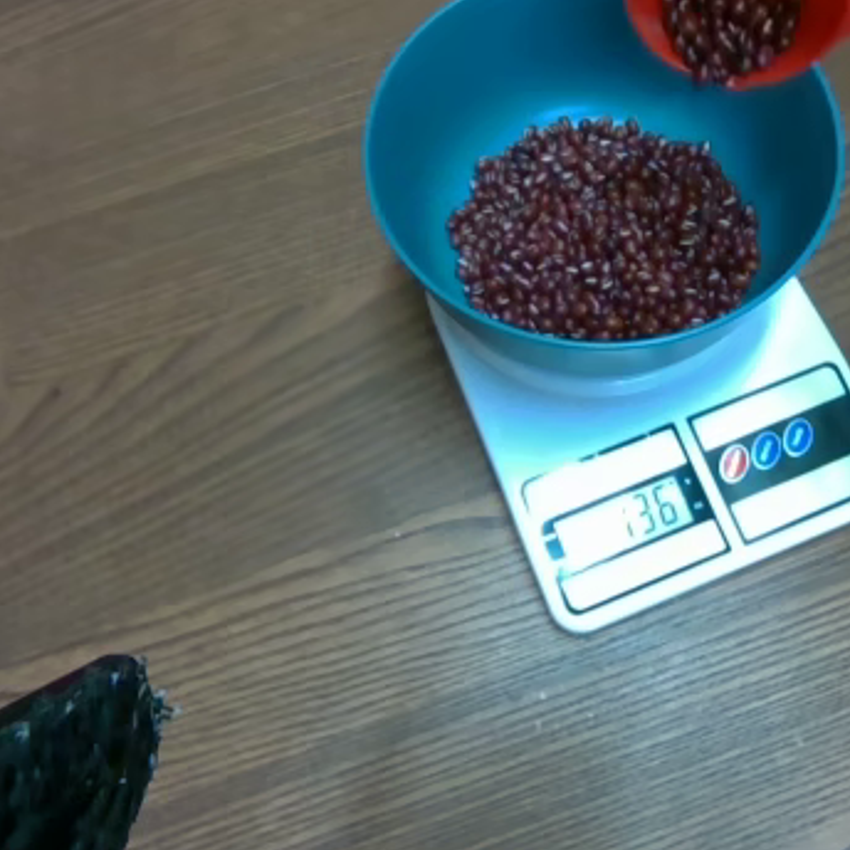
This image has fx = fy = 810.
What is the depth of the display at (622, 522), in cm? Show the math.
True size ≈ 5.1 cm
Edges: (565, 546), (684, 497)
Size in pixels = √((684 - 565)² + (546 - 497)²) = 129 px
Distance = focal length · true size / size in pixels = 810 · 5.1 / 129 = 32.0 cm
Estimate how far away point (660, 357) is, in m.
0.280
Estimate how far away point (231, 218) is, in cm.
39.6
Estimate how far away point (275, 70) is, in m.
0.431
